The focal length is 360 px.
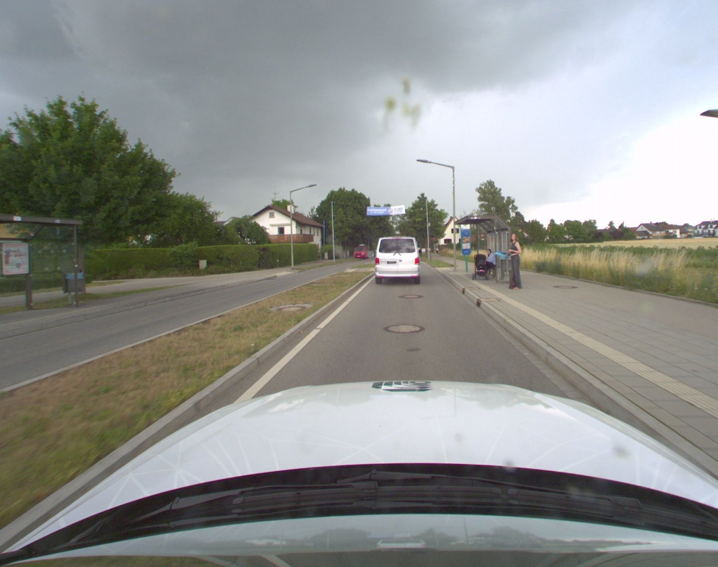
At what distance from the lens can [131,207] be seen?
44.4 feet

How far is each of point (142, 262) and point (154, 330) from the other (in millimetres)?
23075

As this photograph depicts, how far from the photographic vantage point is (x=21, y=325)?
887 cm

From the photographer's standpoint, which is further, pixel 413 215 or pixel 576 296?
pixel 413 215

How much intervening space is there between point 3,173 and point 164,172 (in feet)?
14.7

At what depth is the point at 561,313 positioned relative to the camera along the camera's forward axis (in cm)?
695

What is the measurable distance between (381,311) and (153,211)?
1035 cm

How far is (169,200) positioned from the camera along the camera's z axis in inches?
561

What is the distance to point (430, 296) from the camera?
1105 centimetres

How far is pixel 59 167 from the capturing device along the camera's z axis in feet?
39.4

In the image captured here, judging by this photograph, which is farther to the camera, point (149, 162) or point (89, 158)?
point (149, 162)

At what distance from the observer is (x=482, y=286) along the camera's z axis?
11.8 meters

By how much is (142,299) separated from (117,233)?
274 cm

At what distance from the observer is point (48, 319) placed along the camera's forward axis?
9.51 m

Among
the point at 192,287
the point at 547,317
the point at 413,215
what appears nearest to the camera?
the point at 547,317

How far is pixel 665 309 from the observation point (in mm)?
7052

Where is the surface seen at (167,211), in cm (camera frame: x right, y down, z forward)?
(-727, -277, 1451)

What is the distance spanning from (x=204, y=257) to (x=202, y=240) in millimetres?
2844

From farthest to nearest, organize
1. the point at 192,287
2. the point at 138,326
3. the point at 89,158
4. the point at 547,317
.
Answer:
the point at 192,287
the point at 89,158
the point at 138,326
the point at 547,317

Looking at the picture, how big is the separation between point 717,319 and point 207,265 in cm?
2880

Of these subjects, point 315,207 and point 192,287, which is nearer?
point 192,287

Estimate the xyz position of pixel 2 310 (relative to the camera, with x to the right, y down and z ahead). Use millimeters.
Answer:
(-11207, 739, 12931)

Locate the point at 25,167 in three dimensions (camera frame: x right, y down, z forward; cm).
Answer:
(-1045, -369, 1230)
